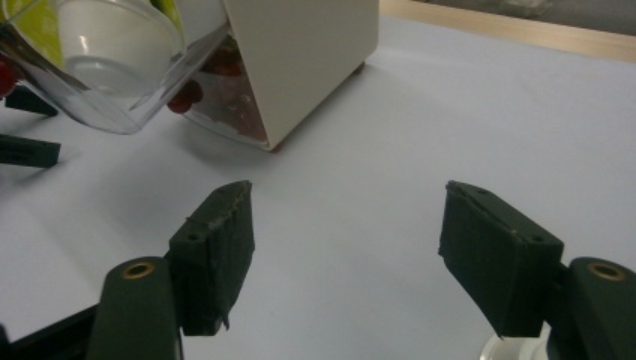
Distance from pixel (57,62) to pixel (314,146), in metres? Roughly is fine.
0.16 m

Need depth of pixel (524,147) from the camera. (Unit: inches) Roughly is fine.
9 in

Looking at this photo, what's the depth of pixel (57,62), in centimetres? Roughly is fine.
15 cm

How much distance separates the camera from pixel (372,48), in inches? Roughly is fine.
12 in

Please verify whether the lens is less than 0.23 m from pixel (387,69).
nope

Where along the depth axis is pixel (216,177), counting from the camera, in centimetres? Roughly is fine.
25 cm

